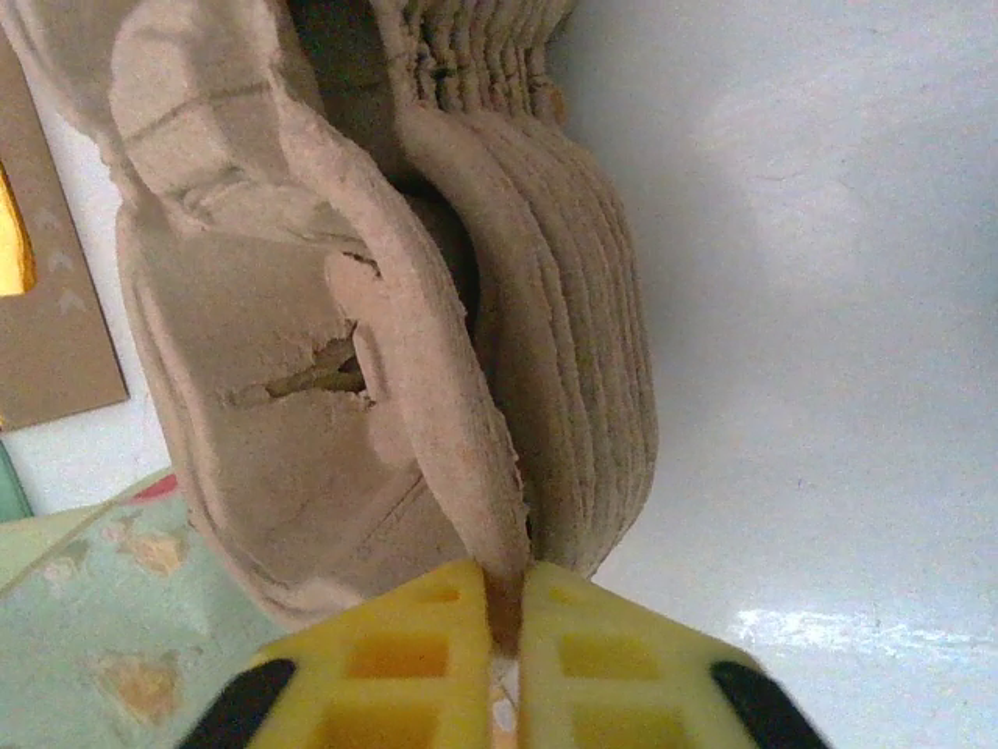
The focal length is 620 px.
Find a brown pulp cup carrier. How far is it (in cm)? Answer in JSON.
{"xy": [351, 175], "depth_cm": 8.3}
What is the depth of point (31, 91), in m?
0.303
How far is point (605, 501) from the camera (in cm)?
11.8
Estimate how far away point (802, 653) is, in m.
0.167
